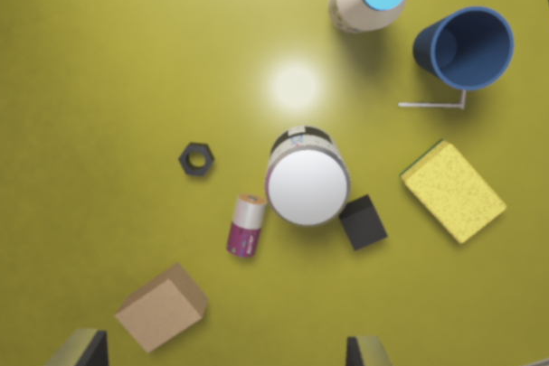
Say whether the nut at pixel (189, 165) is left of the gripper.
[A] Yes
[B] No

A

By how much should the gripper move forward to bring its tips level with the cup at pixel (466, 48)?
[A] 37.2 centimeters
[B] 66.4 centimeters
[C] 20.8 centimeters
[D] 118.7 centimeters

A

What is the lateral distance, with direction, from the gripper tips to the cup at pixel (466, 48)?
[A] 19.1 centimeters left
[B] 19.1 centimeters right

B

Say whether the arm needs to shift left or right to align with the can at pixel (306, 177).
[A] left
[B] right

B

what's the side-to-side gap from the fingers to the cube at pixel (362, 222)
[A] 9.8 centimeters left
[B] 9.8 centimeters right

B

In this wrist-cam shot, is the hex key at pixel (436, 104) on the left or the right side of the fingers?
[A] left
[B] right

B

